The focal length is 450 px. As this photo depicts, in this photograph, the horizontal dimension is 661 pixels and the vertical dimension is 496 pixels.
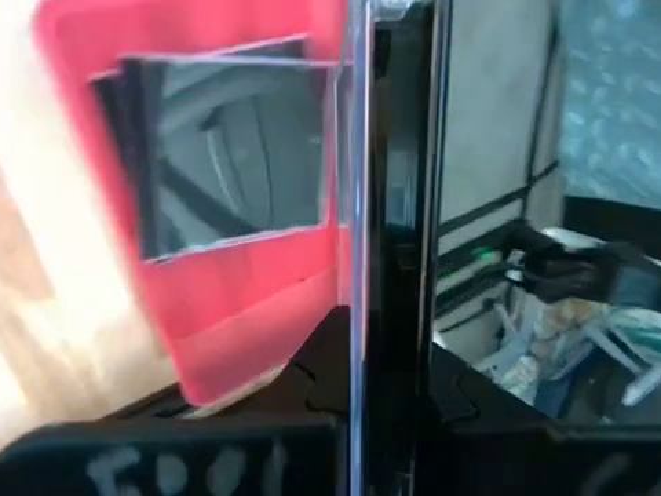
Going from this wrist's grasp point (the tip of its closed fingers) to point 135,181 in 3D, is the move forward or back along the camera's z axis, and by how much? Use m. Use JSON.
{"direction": "forward", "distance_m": 0.159}

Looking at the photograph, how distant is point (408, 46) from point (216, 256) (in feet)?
0.956

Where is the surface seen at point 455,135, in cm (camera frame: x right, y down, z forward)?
(47.9, -43.2, 171.6)

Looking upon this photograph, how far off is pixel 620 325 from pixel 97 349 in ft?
8.480

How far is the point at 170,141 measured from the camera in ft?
0.900

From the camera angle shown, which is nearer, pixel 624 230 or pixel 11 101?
pixel 11 101

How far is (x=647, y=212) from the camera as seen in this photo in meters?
1.933

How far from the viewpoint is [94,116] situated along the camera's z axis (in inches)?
9.78

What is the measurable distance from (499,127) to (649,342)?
130.1 centimetres

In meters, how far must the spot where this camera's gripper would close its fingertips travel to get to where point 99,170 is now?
0.227

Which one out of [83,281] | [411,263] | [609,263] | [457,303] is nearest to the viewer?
[411,263]

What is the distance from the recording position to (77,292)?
0.291m

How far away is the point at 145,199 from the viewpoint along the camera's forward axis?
10.92 inches

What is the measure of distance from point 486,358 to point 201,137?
8.333 ft

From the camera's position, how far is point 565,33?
182.4 centimetres

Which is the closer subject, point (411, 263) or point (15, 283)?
point (411, 263)

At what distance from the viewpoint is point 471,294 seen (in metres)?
0.559

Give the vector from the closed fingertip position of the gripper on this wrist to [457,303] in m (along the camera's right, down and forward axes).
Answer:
(0.147, 0.049, 0.441)

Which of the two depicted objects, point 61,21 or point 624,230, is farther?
point 624,230

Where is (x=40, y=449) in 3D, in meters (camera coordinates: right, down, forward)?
(-0.023, 0.016, 0.034)

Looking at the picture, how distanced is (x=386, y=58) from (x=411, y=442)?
0.059 meters

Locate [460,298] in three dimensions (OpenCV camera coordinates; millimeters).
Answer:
(160, 62, 550)

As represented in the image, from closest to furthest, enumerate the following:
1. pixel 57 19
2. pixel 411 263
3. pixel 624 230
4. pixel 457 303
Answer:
pixel 411 263 < pixel 57 19 < pixel 457 303 < pixel 624 230

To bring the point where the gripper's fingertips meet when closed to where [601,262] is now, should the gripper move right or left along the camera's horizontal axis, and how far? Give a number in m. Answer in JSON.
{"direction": "right", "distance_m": 0.277}

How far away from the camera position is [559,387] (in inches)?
81.94

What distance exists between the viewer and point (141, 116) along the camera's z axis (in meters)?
0.258

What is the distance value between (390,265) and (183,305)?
29.2cm
